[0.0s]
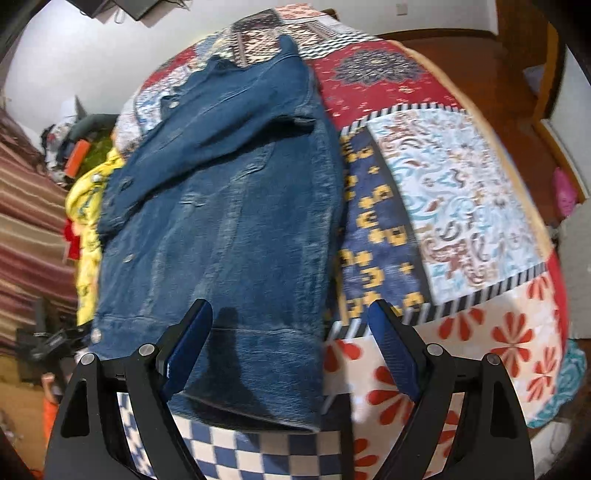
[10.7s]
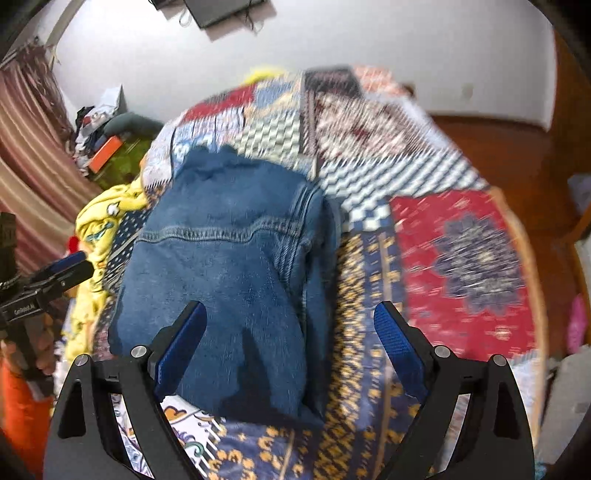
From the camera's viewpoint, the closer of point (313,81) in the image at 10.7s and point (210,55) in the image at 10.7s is point (313,81) in the image at 10.7s.
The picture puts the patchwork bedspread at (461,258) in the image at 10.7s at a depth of 16.1 centimetres.
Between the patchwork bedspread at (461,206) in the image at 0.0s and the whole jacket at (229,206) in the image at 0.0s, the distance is 16.8 centimetres.
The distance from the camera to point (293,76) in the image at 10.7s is 48.6 centimetres.
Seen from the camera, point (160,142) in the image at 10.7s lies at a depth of 53.1 centimetres.
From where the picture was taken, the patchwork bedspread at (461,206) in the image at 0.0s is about 11.0 centimetres away.
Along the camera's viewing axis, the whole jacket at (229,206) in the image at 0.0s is 17.6 centimetres out.
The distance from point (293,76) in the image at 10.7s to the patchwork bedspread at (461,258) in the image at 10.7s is 58.0 centimetres.
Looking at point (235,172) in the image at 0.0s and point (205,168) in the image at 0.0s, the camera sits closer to point (235,172) in the image at 0.0s.
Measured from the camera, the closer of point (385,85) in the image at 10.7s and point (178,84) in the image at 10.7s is point (385,85) in the image at 10.7s.
